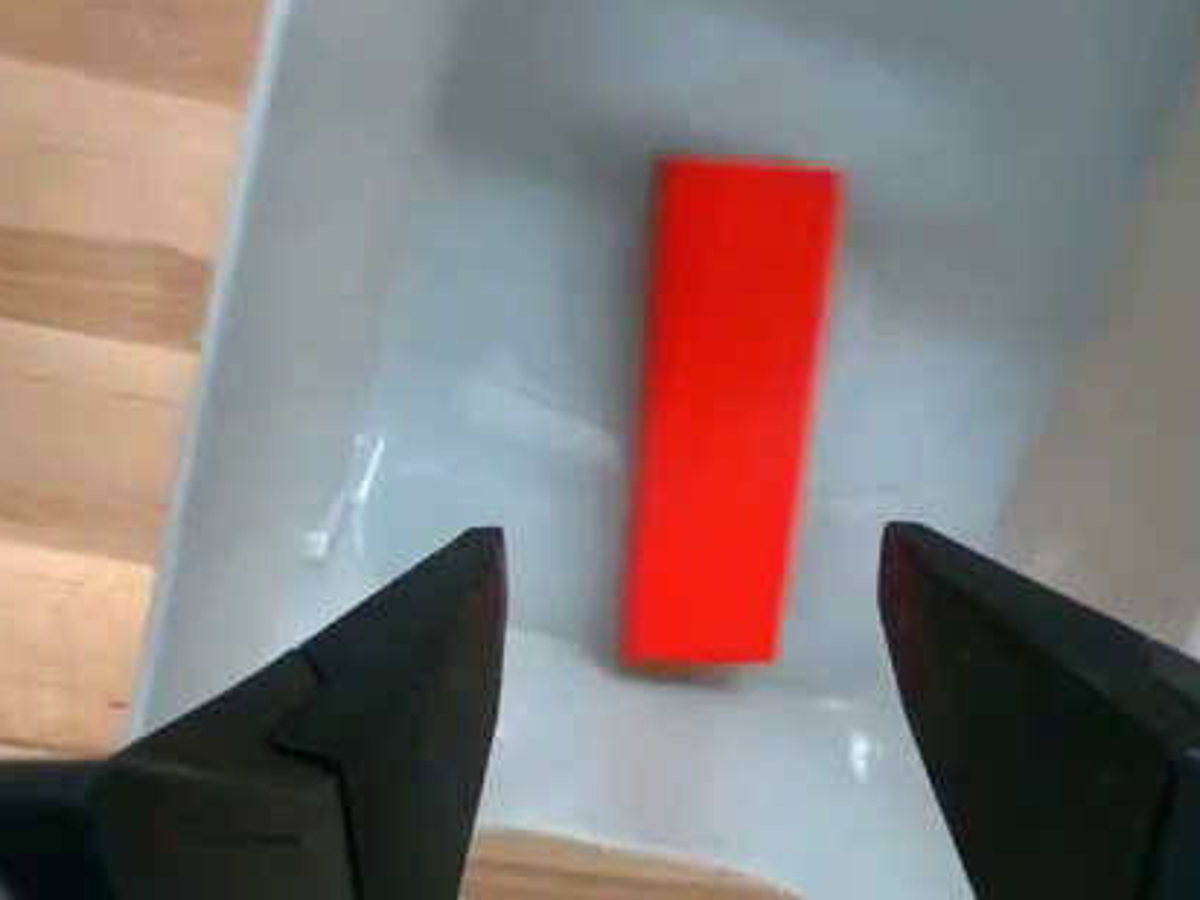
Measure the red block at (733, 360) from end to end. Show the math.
True size: about 9.4 cm
Edges: (709, 667), (749, 162)
Size in pixels = sqrt((749 - 709)^2 + (667 - 162)^2) = 507 px
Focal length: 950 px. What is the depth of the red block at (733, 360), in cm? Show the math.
Depth = focal length * true size / size in pixels = 950 * 9.4 / 507 = 17.6 cm
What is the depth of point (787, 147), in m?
0.165
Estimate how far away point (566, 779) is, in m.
0.202
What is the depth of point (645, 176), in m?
0.165
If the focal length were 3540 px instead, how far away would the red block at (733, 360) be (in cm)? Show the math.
Depth = focal length * true size / size in pixels = 3540 * 9.4 / 507 = 65.6 cm
